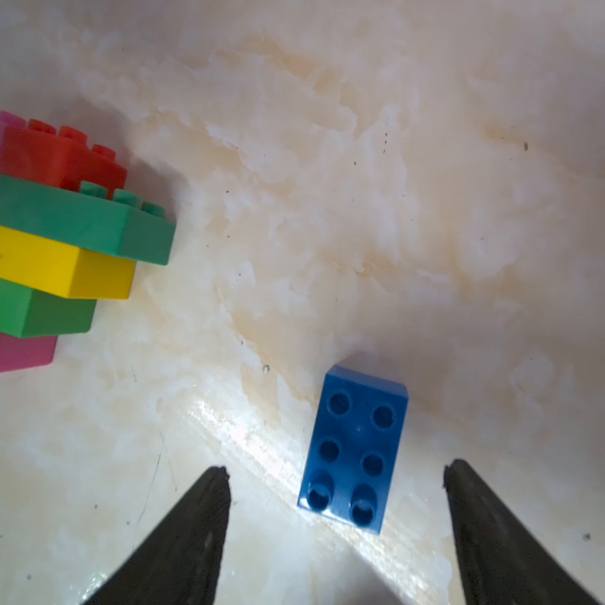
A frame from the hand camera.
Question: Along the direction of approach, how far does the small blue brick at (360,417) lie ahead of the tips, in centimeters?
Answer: 3.0 centimeters

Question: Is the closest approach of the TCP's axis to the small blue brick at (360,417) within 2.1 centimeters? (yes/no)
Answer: yes

